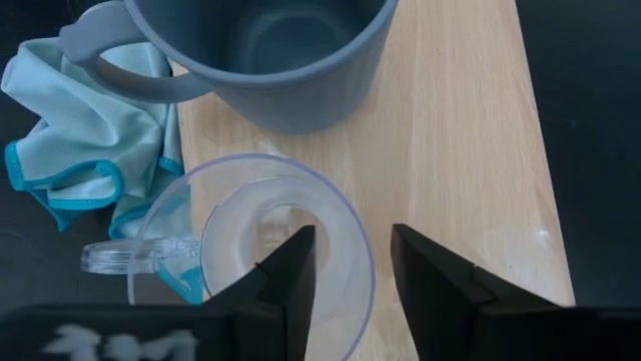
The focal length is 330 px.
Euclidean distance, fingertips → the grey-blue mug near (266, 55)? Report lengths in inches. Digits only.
4.7

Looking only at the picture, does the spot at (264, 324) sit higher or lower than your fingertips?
Lower.

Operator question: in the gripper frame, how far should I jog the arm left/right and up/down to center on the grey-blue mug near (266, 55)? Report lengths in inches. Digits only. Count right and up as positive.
-1.6, 2.3

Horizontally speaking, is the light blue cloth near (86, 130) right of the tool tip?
No.

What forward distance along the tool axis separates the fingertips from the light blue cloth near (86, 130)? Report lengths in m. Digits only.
0.102

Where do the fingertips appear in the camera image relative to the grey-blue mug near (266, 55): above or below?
Below.

